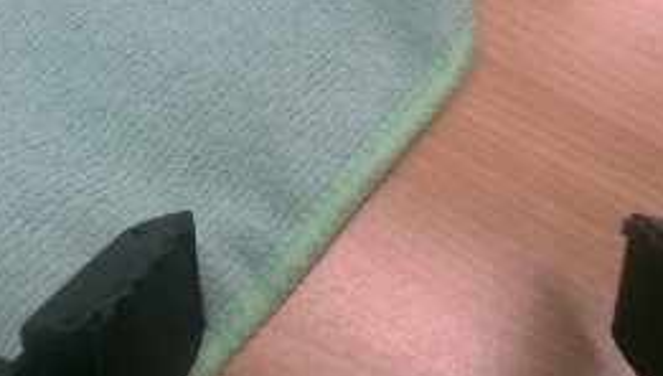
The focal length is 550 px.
In camera coordinates, the bare table at (649,74) has a depth of 133 millimetres.
Point (67,29) lies at a distance from the cloth at (74,74) of about 13 millimetres.
Point (67,29) appears at a camera distance of 130 millimetres.
The straight-line distance between the bare table at (649,74) and point (557,90) is 25 millimetres.
